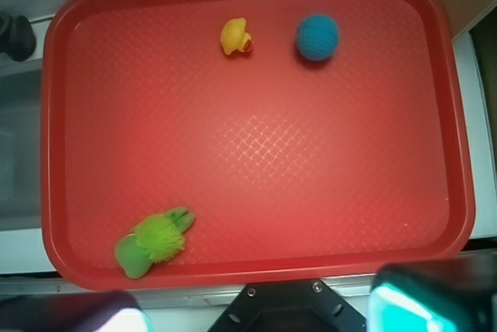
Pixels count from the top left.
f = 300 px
Query: What's the camera depth reading for the blue crocheted ball located at (316, 36) (cm)?
Result: 26.6
Query: Jaw opening for the yellow duck located at (234, 36) (cm)?
Result: 2.8
Query: Give an estimate of the distance between the fuzzy green plush turtle located at (153, 242) and the blue crocheted ball located at (316, 36). Give it in cm.
Result: 23.4
Query: Estimate depth: the fuzzy green plush turtle located at (153, 242). Give it in cm.
Result: 25.6
Query: How far is the yellow duck located at (234, 36) to the red tray located at (260, 266) (cm)?
Result: 21.5
